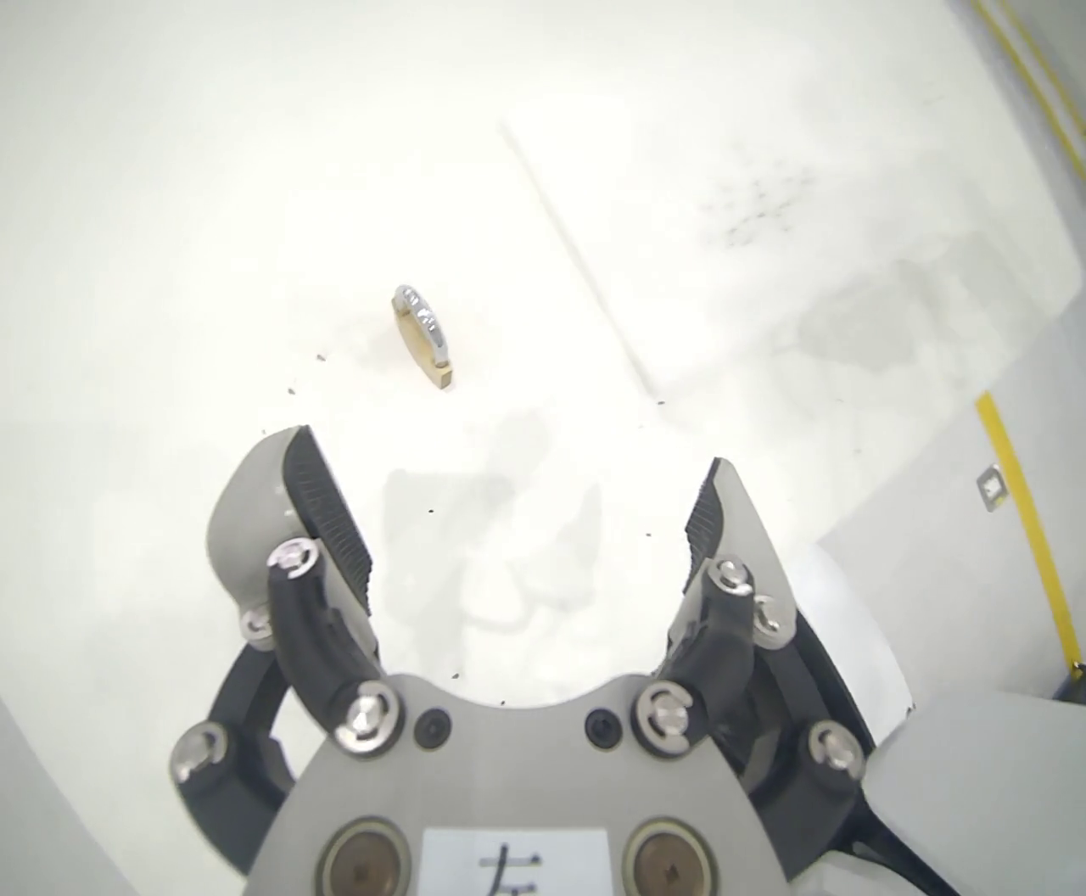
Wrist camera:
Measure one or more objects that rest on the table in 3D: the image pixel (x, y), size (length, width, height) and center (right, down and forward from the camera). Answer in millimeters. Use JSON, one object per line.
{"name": "wooden block with metal handle", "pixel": [417, 322], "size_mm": [40, 13, 60], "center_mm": [-58, -50, 195]}

